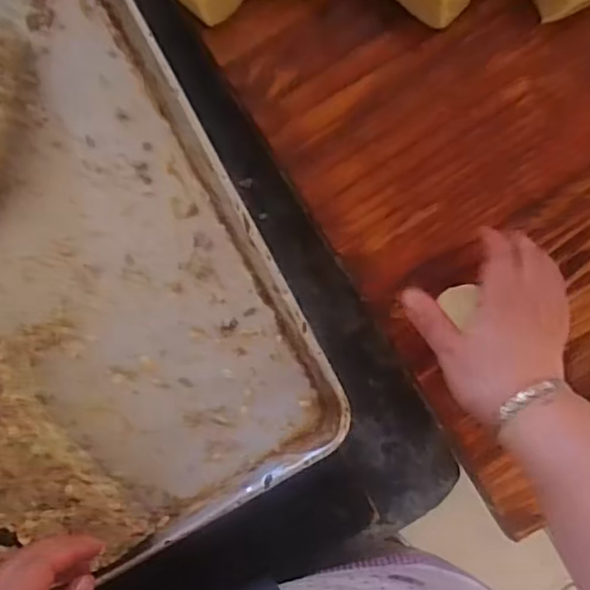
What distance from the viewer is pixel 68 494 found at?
0.482 metres

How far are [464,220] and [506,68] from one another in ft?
0.405

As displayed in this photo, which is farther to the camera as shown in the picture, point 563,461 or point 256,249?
point 256,249

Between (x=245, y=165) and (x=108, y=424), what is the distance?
0.836ft

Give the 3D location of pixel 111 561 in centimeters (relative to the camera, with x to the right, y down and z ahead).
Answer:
(-14.4, 20.9, 47.8)

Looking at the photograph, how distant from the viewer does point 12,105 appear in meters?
0.554

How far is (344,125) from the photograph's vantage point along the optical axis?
1.768 feet

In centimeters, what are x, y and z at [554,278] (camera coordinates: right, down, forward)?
(19.4, -1.0, 48.1)

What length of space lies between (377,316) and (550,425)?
0.186 m

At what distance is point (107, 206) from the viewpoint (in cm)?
56.3

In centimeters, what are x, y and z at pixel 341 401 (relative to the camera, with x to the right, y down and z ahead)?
(3.8, 8.8, 51.4)

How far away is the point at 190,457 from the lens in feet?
1.769

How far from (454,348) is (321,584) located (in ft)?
0.637

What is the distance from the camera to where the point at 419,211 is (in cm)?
53.6

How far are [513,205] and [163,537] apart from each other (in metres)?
0.396

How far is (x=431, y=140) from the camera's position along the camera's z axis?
544 mm

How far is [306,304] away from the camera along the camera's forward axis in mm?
573

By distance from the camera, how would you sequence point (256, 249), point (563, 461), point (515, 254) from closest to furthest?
point (563, 461) < point (515, 254) < point (256, 249)

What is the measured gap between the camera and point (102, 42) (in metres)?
0.571

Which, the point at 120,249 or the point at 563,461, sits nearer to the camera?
the point at 563,461

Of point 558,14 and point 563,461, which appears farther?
point 558,14

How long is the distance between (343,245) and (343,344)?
9.7 cm

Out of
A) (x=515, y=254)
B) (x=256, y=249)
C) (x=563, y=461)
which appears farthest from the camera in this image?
(x=256, y=249)
